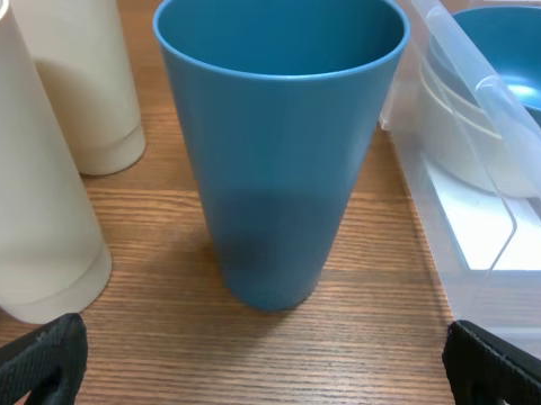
(1) Need to know the nearer one: point (219, 379) or point (392, 151).
Solution: Point (219, 379) sits closer.
(2) Could you figure out which of the blue cup located at (278, 146) and point (387, 252) is farther away?
Solution: That's point (387, 252).
(3) How far does the blue cup located at (278, 146) sit from point (219, 379), in centimetres? No need to be exact.
Solution: ~15 cm
(4) Guess how far point (419, 182) is from the lens. In centimetres, please. No need to be exact.
Solution: Around 28 cm.
